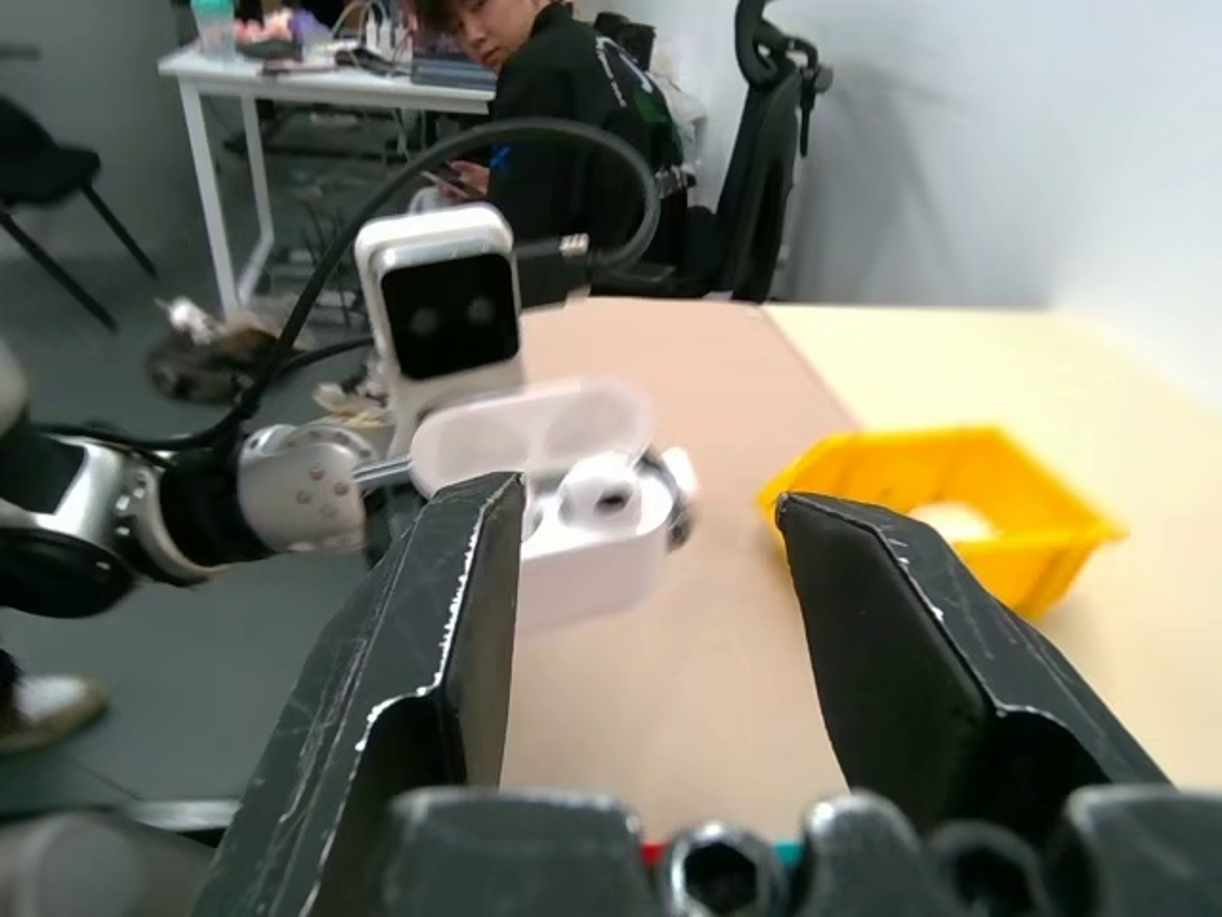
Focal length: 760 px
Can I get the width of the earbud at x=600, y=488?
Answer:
The estimated width of the earbud at x=600, y=488 is 1.6 cm.
